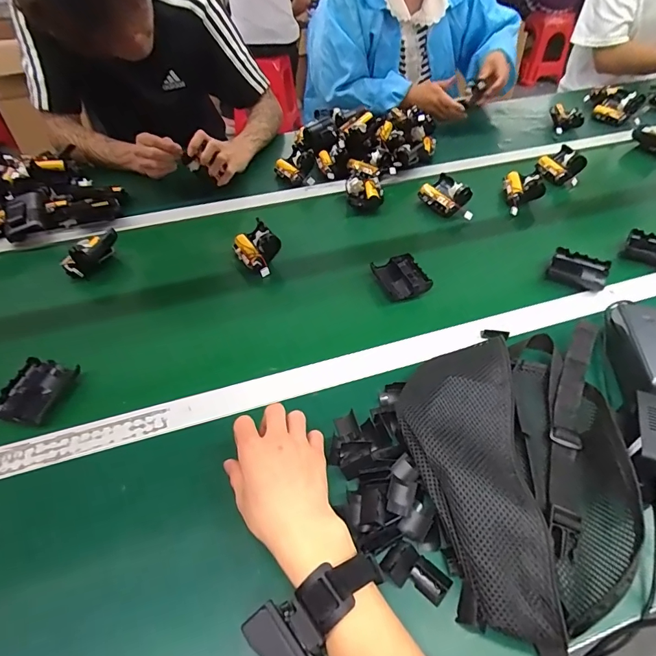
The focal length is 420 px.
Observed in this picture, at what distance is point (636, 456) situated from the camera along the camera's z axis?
37.1 centimetres

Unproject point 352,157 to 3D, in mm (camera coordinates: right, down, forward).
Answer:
(50, -339, 843)

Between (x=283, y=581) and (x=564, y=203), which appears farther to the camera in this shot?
(x=564, y=203)

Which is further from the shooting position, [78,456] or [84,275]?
[84,275]

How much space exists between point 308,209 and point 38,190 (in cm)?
47.8

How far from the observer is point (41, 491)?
0.415 metres

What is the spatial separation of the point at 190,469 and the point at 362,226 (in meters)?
0.495

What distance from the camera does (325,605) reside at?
0.957 feet

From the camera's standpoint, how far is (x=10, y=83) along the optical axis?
2151 mm

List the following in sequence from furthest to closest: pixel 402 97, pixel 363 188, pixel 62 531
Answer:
1. pixel 402 97
2. pixel 363 188
3. pixel 62 531

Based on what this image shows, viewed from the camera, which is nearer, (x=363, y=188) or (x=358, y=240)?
(x=358, y=240)

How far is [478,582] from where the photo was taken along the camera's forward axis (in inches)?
13.37

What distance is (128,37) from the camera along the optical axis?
2.309 feet

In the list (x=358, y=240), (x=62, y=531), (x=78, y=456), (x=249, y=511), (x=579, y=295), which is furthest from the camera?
(x=358, y=240)

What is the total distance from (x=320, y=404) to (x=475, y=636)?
25.1 centimetres

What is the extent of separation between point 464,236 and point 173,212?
528mm

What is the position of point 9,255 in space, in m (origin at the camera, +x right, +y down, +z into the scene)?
(-0.531, -0.121, 0.705)

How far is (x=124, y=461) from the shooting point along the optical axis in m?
0.441

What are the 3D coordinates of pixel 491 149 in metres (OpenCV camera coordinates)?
(0.374, -0.408, 0.968)

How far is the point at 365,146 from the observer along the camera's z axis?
0.867m

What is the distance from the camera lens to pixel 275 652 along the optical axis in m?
0.301

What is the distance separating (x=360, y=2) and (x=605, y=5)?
0.763 metres

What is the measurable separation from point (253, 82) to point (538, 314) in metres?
0.836
